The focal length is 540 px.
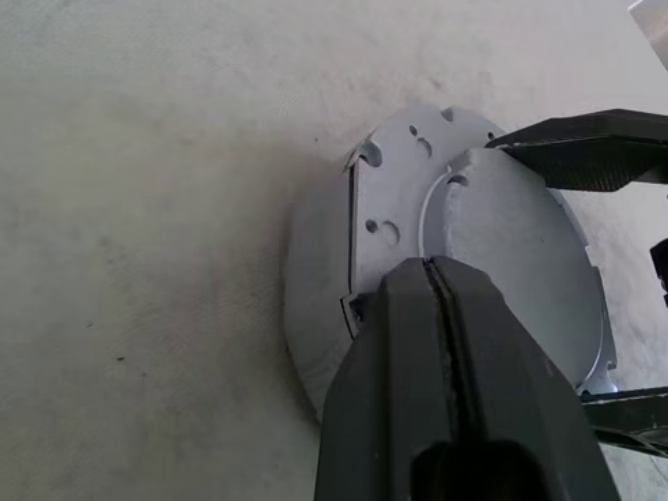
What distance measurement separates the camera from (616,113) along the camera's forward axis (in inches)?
5.73

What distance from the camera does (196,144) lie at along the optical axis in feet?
0.417

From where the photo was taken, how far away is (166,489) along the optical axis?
0.096 metres

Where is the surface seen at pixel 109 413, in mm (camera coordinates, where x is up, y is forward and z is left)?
(-28, 96, 39)

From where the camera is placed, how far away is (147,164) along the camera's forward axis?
0.118 meters

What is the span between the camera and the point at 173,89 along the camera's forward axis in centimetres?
13.0

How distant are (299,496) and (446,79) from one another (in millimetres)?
169

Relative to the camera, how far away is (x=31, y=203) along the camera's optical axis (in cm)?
10.2

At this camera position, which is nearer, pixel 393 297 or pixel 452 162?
pixel 393 297

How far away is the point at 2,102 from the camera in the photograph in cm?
10.6

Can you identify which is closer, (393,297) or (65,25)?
(393,297)

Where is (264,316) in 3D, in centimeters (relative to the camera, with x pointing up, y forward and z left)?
(-1.4, 11.9, 1.5)

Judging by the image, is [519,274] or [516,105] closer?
[519,274]

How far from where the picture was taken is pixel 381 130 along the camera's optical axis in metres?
0.117

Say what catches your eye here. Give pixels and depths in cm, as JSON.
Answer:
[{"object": "motor housing", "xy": [319, 306], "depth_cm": 10.4}]

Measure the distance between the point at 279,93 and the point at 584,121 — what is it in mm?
87

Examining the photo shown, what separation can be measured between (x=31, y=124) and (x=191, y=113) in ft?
0.114
